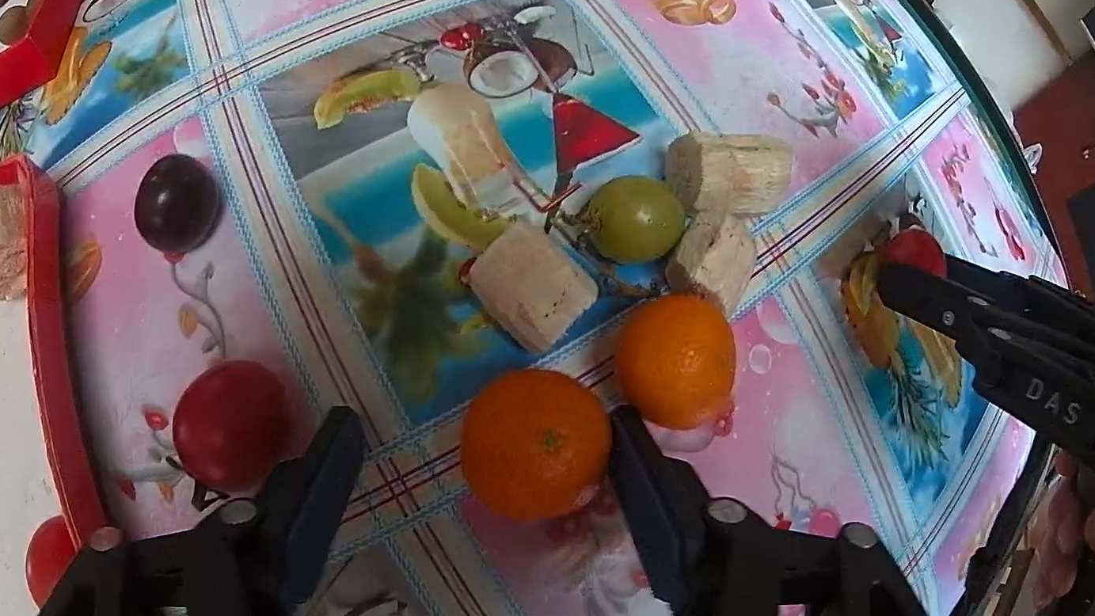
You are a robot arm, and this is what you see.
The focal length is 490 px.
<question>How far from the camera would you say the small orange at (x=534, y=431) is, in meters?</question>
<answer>0.100 m.</answer>
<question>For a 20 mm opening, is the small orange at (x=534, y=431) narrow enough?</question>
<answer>No.</answer>
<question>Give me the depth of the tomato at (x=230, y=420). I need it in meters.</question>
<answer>0.098 m.</answer>
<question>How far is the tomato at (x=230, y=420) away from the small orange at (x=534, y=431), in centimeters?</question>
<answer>6.9 cm.</answer>
